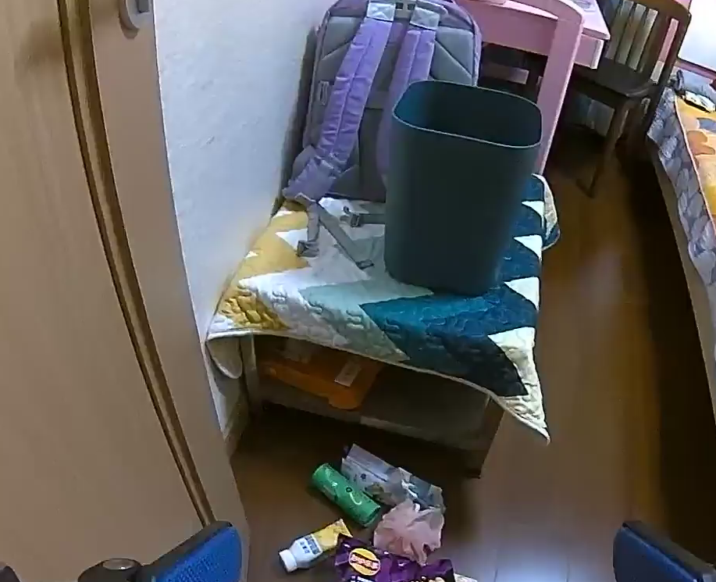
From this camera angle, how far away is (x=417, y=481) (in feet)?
3.43

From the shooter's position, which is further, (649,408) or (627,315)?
(627,315)

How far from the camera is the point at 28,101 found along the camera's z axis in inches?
11.52

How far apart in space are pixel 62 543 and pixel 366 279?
2.249 feet

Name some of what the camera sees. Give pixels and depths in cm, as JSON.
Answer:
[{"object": "dark teal bin", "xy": [461, 187], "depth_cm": 82.3}, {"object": "floor", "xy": [552, 493], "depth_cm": 108.1}, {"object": "purple backpack", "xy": [378, 78], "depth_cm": 103.4}]

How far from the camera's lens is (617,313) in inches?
59.20

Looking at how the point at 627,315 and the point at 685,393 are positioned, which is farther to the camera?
the point at 627,315

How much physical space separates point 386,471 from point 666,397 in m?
0.74

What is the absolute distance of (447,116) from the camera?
975 mm

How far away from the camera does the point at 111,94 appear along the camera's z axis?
379 mm

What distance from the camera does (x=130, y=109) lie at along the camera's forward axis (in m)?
0.42

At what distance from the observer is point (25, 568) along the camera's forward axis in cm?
30.9

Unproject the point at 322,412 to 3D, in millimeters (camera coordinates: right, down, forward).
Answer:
(-70, 234, 1129)

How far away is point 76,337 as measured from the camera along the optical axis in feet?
1.28

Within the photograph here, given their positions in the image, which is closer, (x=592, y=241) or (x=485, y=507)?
(x=485, y=507)

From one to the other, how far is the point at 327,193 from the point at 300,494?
584 mm

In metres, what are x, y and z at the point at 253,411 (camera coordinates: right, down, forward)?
(-0.222, 0.246, 1.197)

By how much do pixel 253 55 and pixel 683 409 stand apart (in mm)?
1216
